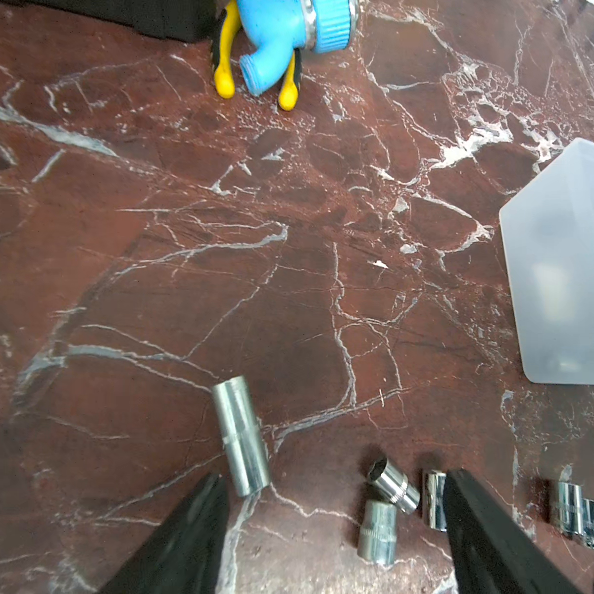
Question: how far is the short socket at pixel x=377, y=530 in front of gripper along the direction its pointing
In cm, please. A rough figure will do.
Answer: I'd say 3 cm.

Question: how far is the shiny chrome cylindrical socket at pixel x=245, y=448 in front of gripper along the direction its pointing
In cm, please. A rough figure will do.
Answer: I'd say 4 cm.

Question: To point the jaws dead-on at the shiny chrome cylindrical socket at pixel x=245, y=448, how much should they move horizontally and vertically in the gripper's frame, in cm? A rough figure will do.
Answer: Shift 4 cm left and 4 cm down.

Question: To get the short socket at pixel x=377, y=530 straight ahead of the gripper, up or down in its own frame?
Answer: You'd move down.

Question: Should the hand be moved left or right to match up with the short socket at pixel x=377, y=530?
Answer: I'd say right.

